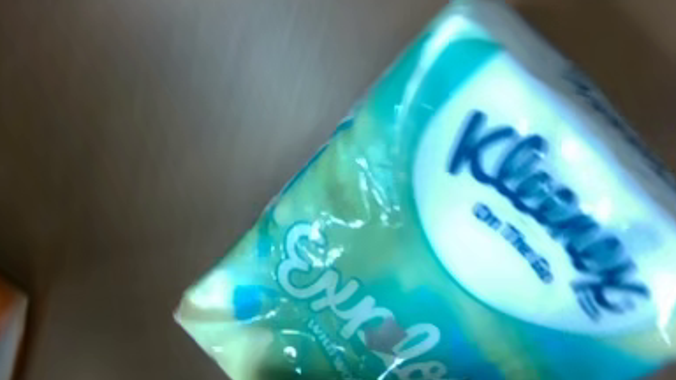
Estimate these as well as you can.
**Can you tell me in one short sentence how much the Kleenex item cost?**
The photo doesn't show what it cost, so I can't tell.

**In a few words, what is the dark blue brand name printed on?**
A white oval on the pack

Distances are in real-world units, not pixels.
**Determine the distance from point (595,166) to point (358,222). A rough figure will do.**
about 3 centimetres

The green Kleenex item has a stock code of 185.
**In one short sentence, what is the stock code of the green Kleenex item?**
Its stock code is 185.

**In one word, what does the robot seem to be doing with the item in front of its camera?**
Grasping

